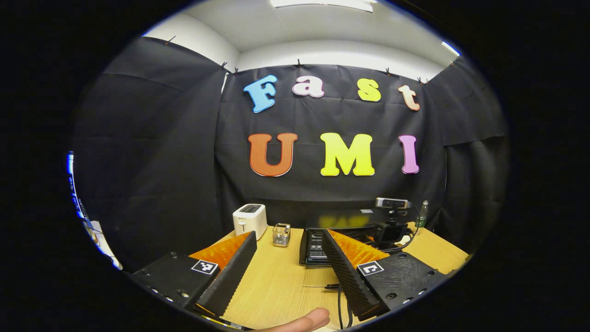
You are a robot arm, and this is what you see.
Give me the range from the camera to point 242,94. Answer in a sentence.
Point 242,94 sits 96.1 centimeters from the camera.
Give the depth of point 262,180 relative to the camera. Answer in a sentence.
Point 262,180 sits 87.0 centimeters from the camera.
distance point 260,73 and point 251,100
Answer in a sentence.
In the real scene, point 260,73 and point 251,100 are separated by 32.6 centimeters, point to point.
